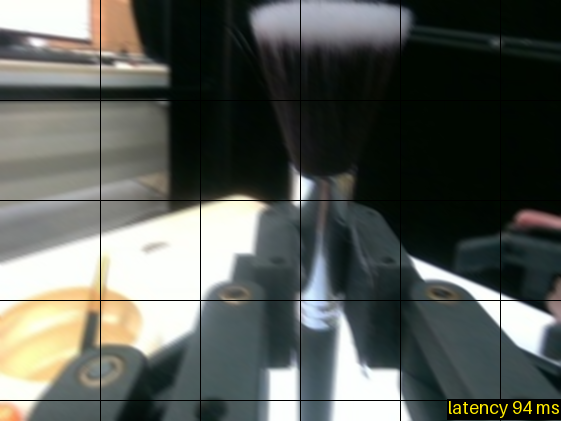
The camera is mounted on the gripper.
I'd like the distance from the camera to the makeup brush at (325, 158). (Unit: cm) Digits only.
8.0
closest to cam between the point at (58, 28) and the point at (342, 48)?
point at (342, 48)
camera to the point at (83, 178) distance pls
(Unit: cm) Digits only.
156.0
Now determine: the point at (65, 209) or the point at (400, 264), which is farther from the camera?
point at (65, 209)
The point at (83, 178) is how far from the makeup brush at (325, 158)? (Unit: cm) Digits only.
169.6
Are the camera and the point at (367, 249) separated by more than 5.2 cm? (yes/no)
yes
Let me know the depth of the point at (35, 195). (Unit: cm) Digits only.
142.7
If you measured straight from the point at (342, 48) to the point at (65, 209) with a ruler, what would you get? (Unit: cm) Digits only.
196.5
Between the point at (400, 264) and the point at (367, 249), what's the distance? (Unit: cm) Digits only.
0.8
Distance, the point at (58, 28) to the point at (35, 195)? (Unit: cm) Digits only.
67.2
